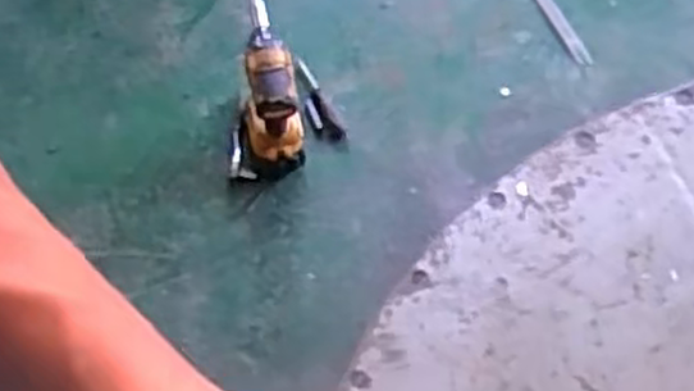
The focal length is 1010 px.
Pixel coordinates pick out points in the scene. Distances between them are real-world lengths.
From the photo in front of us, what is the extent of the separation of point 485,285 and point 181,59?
62.9 centimetres

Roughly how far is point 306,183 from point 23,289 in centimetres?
122.6

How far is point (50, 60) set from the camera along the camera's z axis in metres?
1.605

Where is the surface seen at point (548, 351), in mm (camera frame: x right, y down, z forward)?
(249, 191, 1274)

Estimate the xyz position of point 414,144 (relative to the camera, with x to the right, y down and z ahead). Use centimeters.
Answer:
(10.3, -8.0, 154.6)

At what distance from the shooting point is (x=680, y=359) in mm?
1250

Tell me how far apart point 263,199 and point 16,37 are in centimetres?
50.4

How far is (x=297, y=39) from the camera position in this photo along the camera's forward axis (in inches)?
62.59

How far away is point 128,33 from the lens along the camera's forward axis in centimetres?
161.7

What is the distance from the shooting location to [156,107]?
5.152ft

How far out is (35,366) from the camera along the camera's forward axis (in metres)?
0.287

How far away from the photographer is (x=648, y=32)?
5.361 ft

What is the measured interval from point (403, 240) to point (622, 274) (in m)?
0.328

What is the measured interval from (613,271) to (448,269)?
0.207 meters

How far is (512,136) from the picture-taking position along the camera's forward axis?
60.79 inches

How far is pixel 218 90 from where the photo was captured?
1571mm

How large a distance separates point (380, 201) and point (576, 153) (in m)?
0.308

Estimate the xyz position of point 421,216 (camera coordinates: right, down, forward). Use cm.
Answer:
(11.0, 2.9, 149.5)
